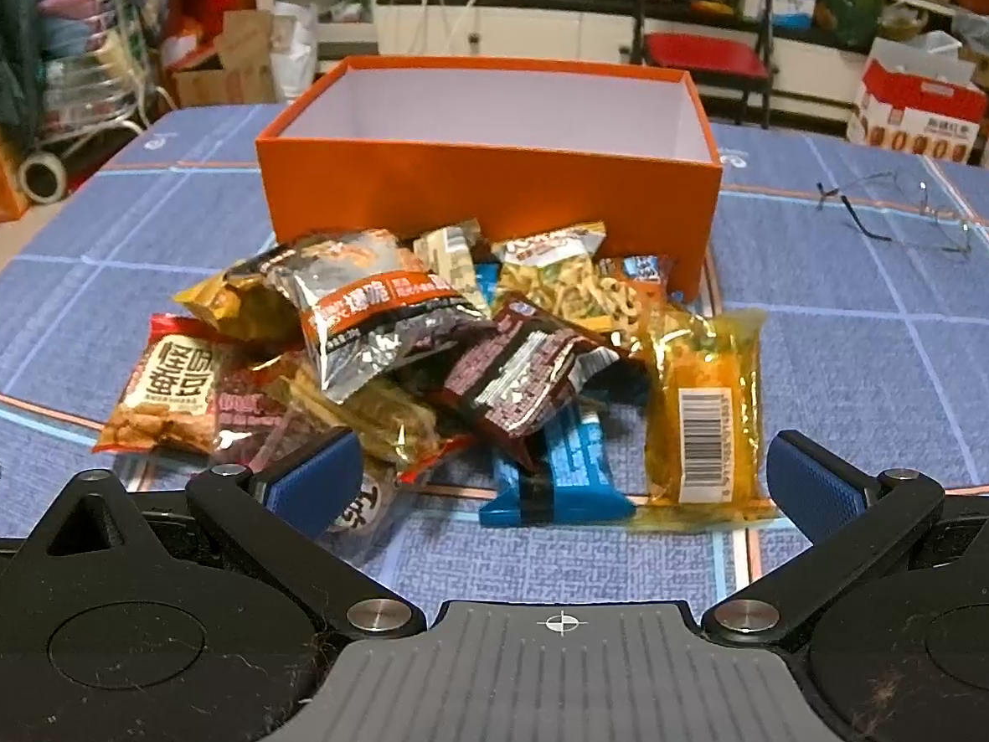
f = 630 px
Considering only the image's vertical axis, to reach the orange box seen at (410, 146), which way does the blue packet seen at (573, 489) need to move? Format: JSON

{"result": "up"}

Where is the yellow packet seen at (703, 418) relative to the orange box seen at (410, 146) in the image, left or right? Format: JSON

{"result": "right"}

For the blue packet seen at (573, 489) to end up at the orange box seen at (410, 146), does it shift right or left? Format: JSON

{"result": "left"}

With the yellow packet seen at (703, 418) as the reference, is the orange box seen at (410, 146) down or up on screen? Format: JSON

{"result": "up"}

Does the yellow packet seen at (703, 418) span more than 80 millimeters in width? Format: JSON

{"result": false}

